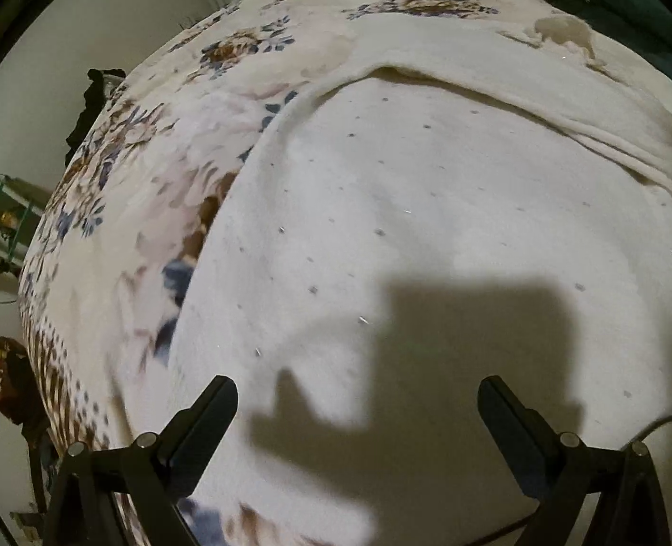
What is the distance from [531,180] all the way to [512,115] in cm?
7.9

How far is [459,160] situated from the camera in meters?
0.188

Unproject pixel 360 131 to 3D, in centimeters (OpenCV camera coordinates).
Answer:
(1.8, -11.2, 21.2)

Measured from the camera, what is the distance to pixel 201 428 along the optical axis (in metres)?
0.076

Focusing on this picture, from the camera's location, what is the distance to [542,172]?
0.566 feet

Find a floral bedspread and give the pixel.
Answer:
(163, 169)

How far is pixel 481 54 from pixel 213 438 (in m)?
0.400

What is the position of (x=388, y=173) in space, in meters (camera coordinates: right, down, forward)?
(0.035, -0.069, 0.190)

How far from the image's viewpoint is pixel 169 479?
5.4 centimetres

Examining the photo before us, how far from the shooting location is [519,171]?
0.177 meters

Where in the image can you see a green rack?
(1, 216)

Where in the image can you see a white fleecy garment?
[440,216]

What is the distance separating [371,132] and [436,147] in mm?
52

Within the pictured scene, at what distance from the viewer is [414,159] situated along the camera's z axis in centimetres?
19.4

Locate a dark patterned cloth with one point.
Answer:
(6, 373)

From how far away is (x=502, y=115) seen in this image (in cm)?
19.9

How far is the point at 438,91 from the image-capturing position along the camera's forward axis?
220 mm

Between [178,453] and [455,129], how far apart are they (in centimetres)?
26.0
